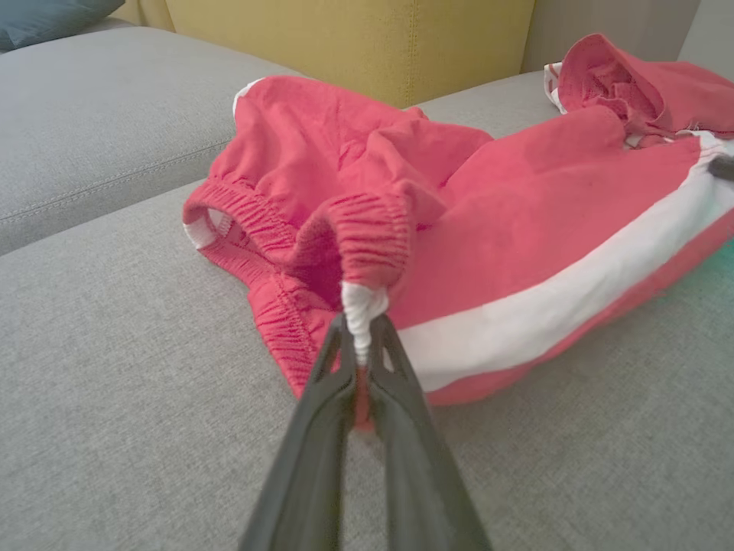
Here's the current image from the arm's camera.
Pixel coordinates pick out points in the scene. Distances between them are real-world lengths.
The point at (600, 174) and the point at (12, 301) sit about 35.0 cm from each other.
The point at (12, 301) is at a depth of 20.6 cm.
The direct distance between the point at (115, 249) and the point at (237, 317) works out to 12.3 cm.
Between the point at (408, 33) and the point at (35, 44), the one that lies farther from the camera is the point at (35, 44).
Depth-wise, of the point at (115, 249) and the point at (223, 428), the nearer is the point at (223, 428).
The point at (600, 174) sits deeper in the scene than the point at (237, 317), by 3.6 cm.
As the crow flies, the point at (35, 44) to the point at (408, 33) is 121.7 cm.
